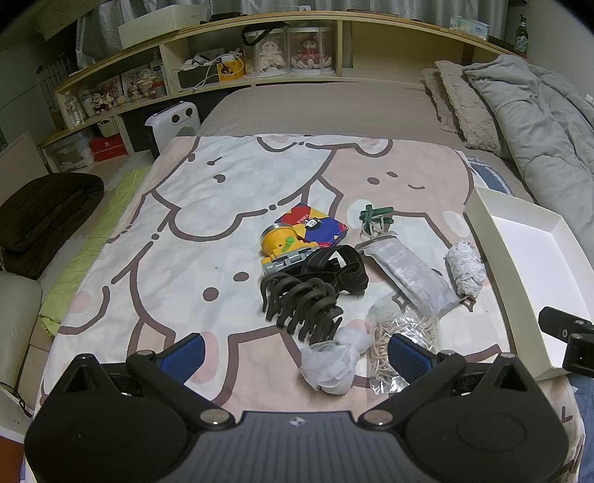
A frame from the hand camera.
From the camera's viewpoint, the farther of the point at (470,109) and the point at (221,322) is the point at (470,109).
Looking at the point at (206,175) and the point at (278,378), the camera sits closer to the point at (278,378).
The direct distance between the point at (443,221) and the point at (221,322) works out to 38.0 cm.
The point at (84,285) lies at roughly 32.5 cm from the camera.
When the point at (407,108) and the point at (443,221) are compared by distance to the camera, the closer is the point at (443,221).
